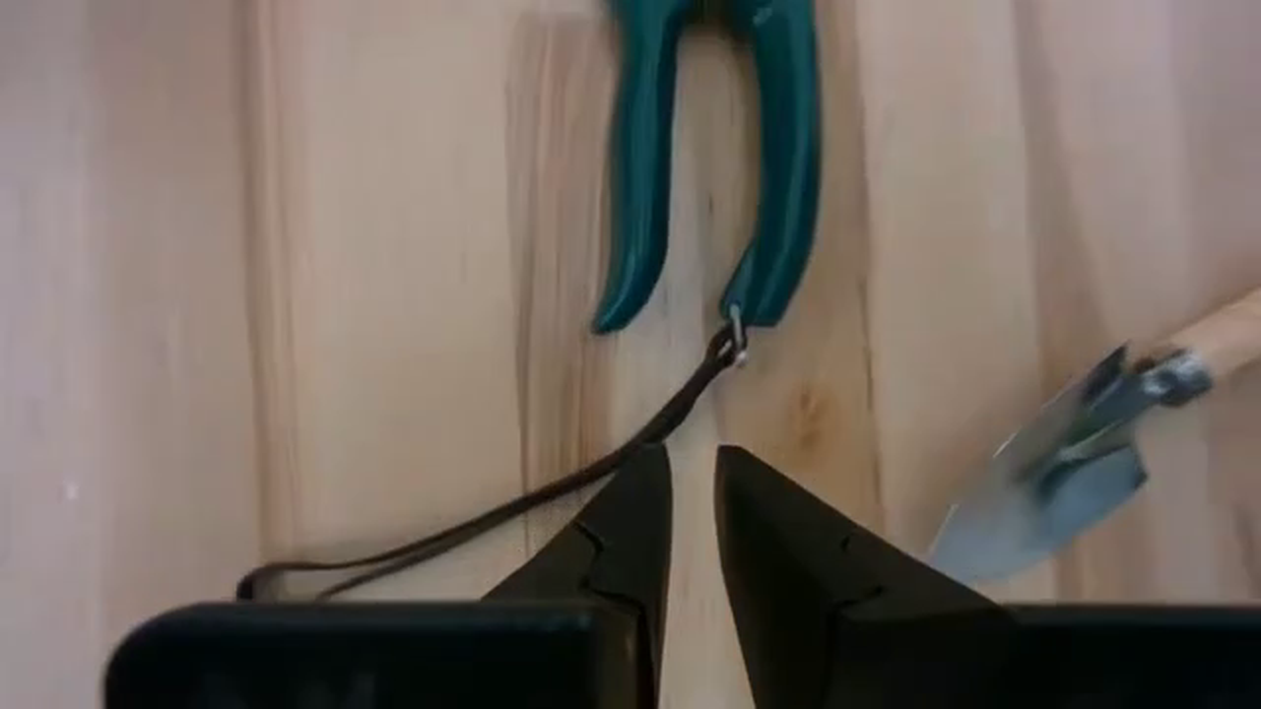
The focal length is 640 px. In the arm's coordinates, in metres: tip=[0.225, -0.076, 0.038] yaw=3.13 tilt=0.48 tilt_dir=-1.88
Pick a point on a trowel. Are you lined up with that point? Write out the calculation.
Trowel: at (1066, 473)
Where the gripper would land: (645, 459)
Error right in the image ≈ 0.118 m
Error up in the image ≈ -0.006 m
Image right, in the arm's axes = (cos(yaw), sin(yaw)) = (cos(3.13), sin(3.13)) = (-1.000, 0.012)
Image up, in the arm's axes = (-sin(yaw), cos(yaw)) = (-0.012, -1.000)
Move = error right × image right + error up × image up = 0.118 × (-1.000, 0.012) + (-0.006) × (-0.012, -1.000) = (-0.118, 0.007) m
Goal = tip + move = (0.225, -0.076) + (-0.118, 0.007) = (0.107, -0.069) m
Length of the move = √((-0.118)² + 0.007²) = 0.118 m
Lined up (within 0.02 m)? 0.118 ≥ 0.02, so no
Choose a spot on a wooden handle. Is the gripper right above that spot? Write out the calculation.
Wooden handle: at (1224, 337)
Where the gripper would land: (645, 459)
Error right in the image ≈ 0.164 m
Error up in the image ≈ 0.032 m
Image right, in the arm's axes = (cos(yaw), sin(yaw)) = (cos(3.13), sin(3.13)) = (-1.000, 0.012)
Image up, in the arm's axes = (-sin(yaw), cos(yaw)) = (-0.012, -1.000)
Move = error right × image right + error up × image up = 0.164 × (-1.000, 0.012) + 0.032 × (-0.012, -1.000) = (-0.164, -0.030) m
Goal = tip + move = (0.225, -0.076) + (-0.164, -0.030) = (0.061, -0.106) m
Length of the move = √((-0.164)² + (-0.030)²) = 0.167 m
Lined up (within 0.02 m)? 0.167 ≥ 0.02, so no
